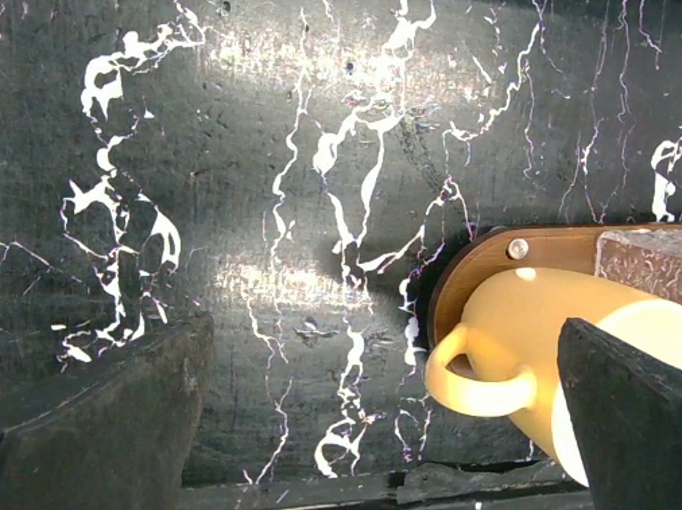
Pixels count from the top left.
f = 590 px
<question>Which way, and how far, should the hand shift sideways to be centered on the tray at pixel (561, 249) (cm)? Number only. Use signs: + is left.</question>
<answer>-9.6</answer>
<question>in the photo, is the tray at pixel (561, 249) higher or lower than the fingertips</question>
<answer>higher</answer>
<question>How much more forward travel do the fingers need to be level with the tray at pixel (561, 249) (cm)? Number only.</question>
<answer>12.8</answer>
